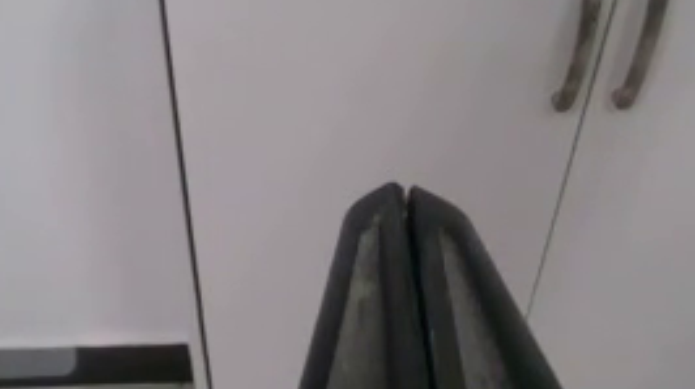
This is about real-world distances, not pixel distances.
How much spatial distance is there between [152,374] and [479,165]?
1.895ft

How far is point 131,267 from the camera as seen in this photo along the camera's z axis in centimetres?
84.8

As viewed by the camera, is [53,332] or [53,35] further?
[53,332]

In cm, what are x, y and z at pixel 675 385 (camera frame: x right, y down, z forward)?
(27.0, 15.7, 69.1)

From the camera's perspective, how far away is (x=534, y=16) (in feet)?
1.501

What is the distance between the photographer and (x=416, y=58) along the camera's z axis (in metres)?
0.469

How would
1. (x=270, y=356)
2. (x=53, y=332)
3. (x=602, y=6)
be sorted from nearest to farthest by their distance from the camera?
(x=602, y=6) → (x=270, y=356) → (x=53, y=332)

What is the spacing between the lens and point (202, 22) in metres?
0.443

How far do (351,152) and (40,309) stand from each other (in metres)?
0.518

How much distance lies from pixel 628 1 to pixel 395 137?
146 mm

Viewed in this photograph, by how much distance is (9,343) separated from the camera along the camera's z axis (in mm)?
916

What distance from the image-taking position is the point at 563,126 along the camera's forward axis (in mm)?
506

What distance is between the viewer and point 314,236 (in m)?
0.550

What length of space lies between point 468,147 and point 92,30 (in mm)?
320

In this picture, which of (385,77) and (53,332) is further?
(53,332)

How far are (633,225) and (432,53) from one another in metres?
0.199

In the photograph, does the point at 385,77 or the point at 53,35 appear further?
the point at 53,35

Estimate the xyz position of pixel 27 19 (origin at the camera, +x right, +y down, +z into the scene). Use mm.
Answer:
(-241, -131, 646)

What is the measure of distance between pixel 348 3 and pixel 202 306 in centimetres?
24.4

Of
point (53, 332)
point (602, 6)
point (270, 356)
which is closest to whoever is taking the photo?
point (602, 6)

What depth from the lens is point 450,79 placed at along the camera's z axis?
18.89 inches

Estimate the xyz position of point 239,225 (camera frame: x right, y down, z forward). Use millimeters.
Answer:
(-69, 21, 540)

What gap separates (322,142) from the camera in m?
0.502
